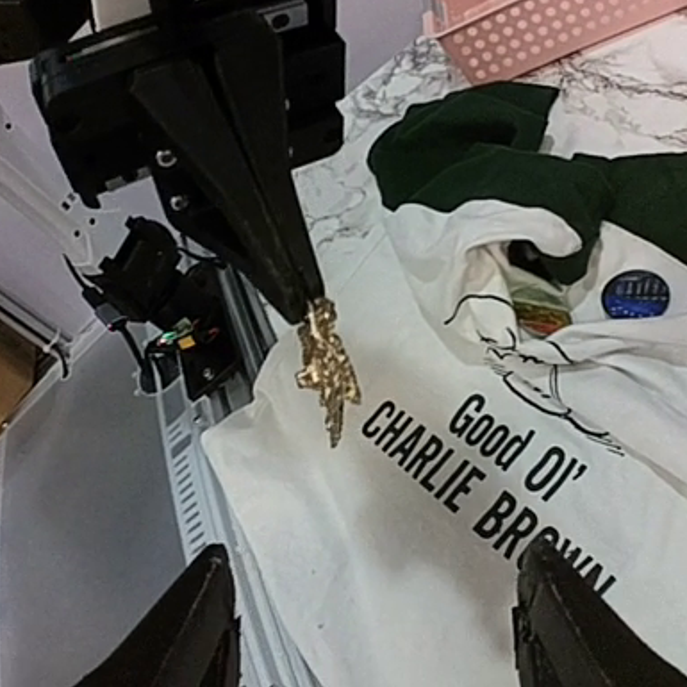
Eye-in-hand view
Operator: If the image were cropped to keep only x >= width / 2, would the round blue badge be cut out?
Robot: No.
Operator: Which side of the round blue badge, right or left as the camera sees it, would you poke so that it slides farther from the brooch?
Robot: Left.
Operator: If two balls were rolled at equal speed straight from the camera, one to the brooch and one to the round blue badge, which object would be hit first, the round blue badge or the brooch?
Robot: The brooch.
